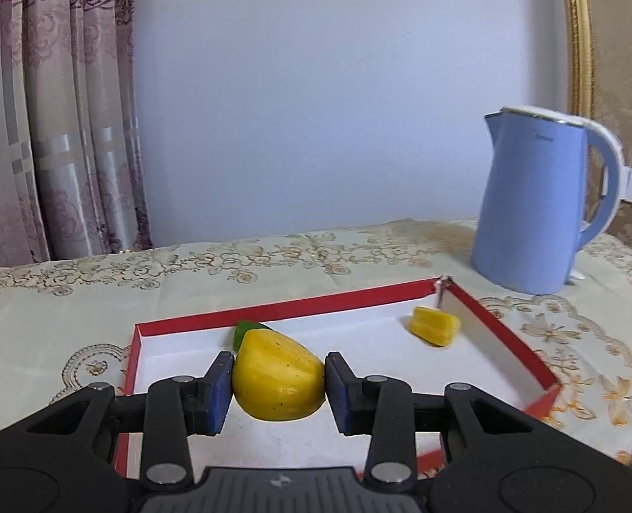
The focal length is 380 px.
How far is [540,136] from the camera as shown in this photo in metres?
0.39

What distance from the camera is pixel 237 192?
3.854 feet

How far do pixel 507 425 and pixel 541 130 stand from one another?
430mm

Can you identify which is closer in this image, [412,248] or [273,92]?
[412,248]

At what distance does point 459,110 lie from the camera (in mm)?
962

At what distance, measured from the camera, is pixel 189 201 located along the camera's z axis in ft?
3.93

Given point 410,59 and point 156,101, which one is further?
point 156,101

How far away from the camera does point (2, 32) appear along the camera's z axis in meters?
0.49

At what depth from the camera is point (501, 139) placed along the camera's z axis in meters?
0.44

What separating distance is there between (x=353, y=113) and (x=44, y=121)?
2.629 feet

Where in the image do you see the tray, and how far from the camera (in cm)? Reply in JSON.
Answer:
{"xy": [508, 333], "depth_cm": 31.1}

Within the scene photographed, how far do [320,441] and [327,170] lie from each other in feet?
3.12

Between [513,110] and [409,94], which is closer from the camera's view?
[513,110]

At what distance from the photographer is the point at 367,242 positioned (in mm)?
587

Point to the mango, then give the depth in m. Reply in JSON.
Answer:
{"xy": [278, 379], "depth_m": 0.129}

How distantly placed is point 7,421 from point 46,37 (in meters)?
0.77

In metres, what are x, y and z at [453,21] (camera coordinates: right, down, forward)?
(0.382, -0.630, 0.843)

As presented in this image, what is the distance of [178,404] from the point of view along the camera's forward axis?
0.271ft

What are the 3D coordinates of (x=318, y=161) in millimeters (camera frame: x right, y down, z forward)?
(11, -279, 1108)
